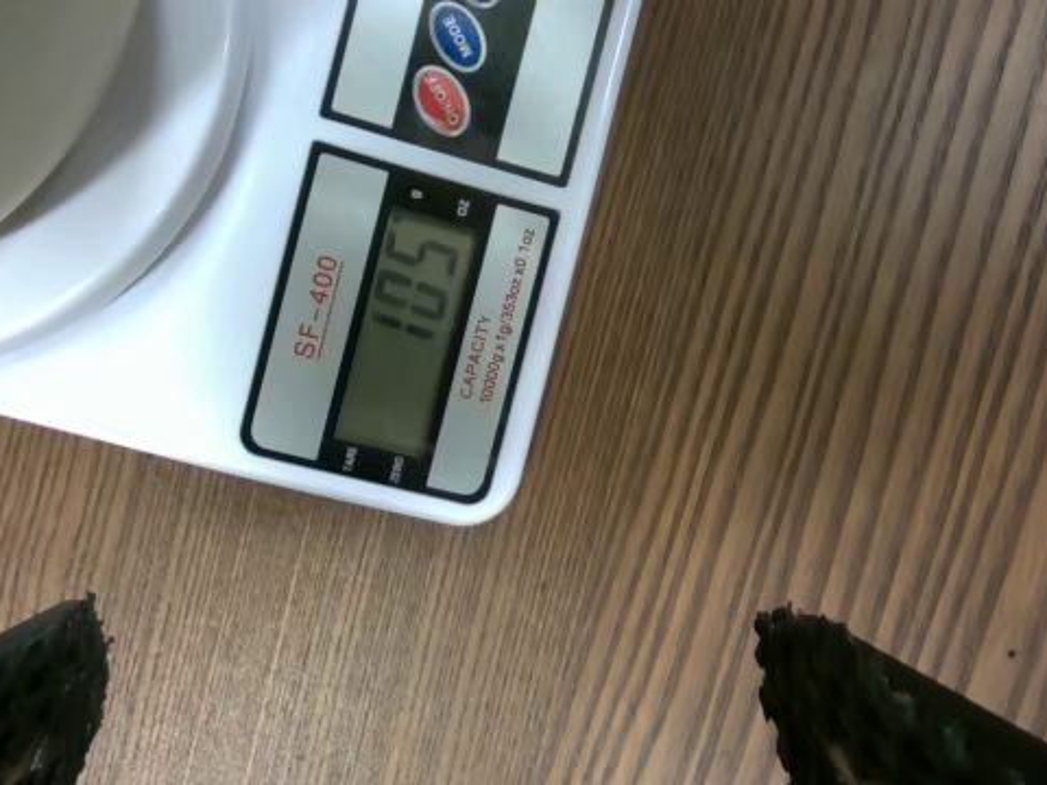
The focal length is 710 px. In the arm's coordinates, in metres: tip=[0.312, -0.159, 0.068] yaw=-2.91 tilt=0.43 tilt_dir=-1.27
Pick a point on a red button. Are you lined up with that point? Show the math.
Red button: at (448, 97)
Going straight down, the gripper lands at: (458, 523)
Offset right in the picture ≈ -0.003 m
Offset up in the picture ≈ 0.096 m
Picture right, in the arm's axes = (cos(yaw), sin(yaw)) = (cos(-2.91), sin(-2.91)) = (-0.973, -0.230)
Picture up, in the arm's axes = (-sin(yaw), cos(yaw)) = (0.230, -0.973)
Move = offset right · picture right + offset up · picture up = -0.003 · (-0.973, -0.230) + 0.096 · (0.230, -0.973) = (0.025, -0.093) m
New position = tip + move = (0.312, -0.159) + (0.025, -0.093) = (0.337, -0.252) m
Length of the move = √(0.025² + (-0.093)²) = 0.096 m
Lined up (within 0.02 m)? 0.096 ≥ 0.02, so no
